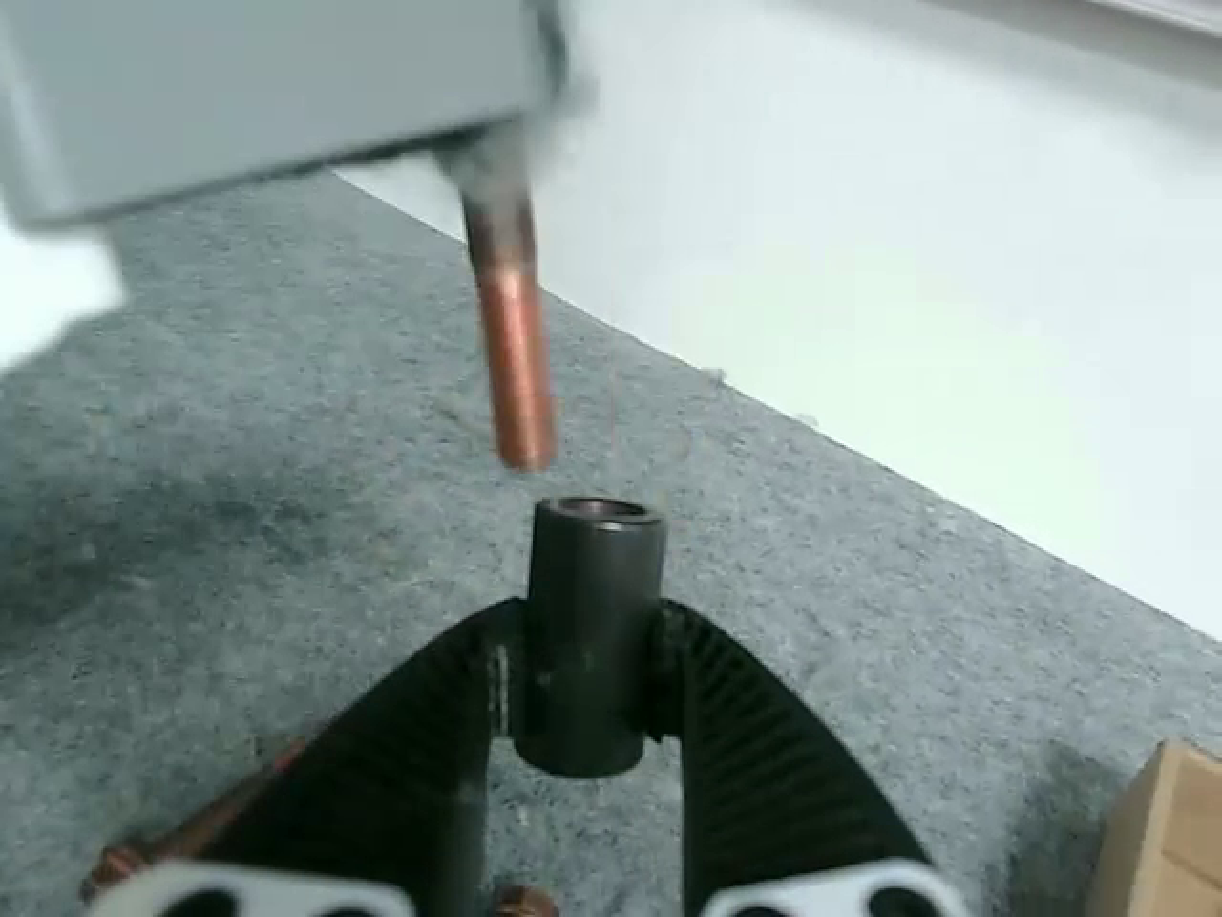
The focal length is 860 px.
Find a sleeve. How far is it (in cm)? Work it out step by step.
Pixel: (590, 633)
Endpoints: (562, 776), (594, 497)
Size in the image = √((594 - 562)² + (776 - 497)²) = 281 px
Actual size ≈ 3.9 cm
Depth = focal length · actual size / size in the image = 860 · 3.9 / 281 = 11.9 cm
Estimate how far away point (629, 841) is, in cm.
23.8
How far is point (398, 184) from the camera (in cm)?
60.6
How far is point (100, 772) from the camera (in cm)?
21.8
